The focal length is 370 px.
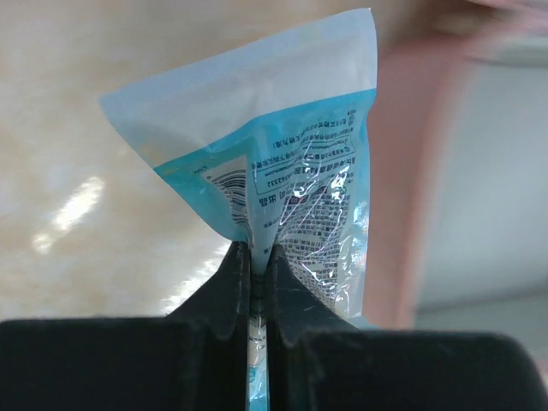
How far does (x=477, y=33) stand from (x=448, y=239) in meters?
0.172

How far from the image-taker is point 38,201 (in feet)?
0.675

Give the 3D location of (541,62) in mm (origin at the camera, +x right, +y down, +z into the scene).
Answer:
(192, -102, 271)

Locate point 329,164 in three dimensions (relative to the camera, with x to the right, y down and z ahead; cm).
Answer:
(1.9, -1.4, 13.0)

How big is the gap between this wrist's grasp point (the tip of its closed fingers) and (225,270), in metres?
0.041

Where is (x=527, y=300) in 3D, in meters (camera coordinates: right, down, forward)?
(0.241, 0.091, 0.360)

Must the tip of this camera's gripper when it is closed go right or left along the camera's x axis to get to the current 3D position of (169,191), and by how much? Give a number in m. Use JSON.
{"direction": "left", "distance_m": 0.058}

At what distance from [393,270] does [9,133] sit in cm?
22.8

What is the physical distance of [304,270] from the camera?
0.467 ft

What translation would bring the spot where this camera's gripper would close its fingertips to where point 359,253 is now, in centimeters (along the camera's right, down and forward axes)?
(4.1, 0.1, 0.4)

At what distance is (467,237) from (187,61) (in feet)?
0.852

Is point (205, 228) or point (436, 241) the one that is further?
point (436, 241)

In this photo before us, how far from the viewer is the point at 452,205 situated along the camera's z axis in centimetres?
29.6

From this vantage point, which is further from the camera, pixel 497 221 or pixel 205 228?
pixel 497 221

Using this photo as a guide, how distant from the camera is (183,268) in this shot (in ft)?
0.816

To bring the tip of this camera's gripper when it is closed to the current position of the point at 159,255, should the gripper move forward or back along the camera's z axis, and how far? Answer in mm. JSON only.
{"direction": "forward", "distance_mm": 91}

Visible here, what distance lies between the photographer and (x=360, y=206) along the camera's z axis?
144mm

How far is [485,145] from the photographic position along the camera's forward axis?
286 millimetres

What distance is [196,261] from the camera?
25.0 centimetres

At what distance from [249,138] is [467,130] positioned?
0.722 feet

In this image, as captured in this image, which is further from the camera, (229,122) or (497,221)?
(497,221)

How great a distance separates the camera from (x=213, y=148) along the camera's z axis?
0.120 meters

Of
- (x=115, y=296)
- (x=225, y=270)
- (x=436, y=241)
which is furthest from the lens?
(x=436, y=241)

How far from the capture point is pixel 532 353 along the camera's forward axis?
0.293 metres

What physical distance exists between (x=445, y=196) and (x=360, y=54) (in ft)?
0.682

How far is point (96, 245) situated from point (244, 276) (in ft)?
0.516

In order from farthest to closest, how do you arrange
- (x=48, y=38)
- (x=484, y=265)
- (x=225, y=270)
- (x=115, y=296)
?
(x=484, y=265) > (x=115, y=296) > (x=48, y=38) > (x=225, y=270)
